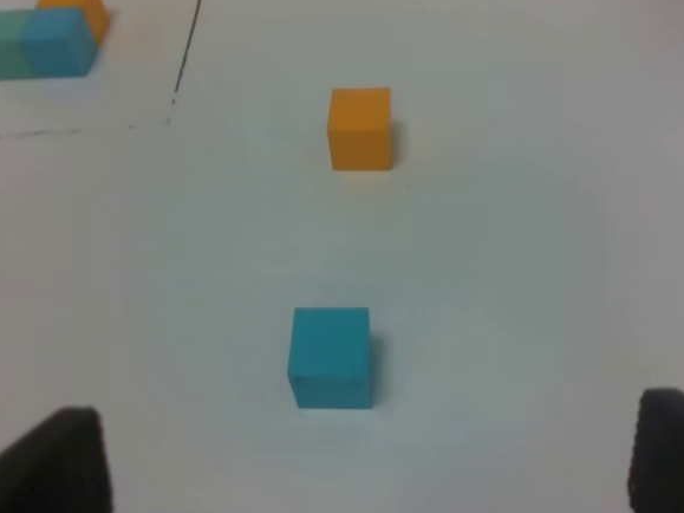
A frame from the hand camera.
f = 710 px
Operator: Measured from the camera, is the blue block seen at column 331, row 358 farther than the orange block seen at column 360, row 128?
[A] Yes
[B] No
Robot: B
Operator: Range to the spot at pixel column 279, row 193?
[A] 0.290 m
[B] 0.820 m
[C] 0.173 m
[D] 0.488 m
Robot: D
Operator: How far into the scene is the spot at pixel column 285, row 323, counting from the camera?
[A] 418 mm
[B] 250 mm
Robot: A
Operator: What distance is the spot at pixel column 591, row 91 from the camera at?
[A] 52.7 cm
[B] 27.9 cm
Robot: A
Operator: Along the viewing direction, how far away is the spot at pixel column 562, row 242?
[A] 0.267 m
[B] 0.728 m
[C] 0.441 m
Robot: C
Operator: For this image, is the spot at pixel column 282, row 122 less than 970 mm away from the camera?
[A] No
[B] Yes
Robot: B
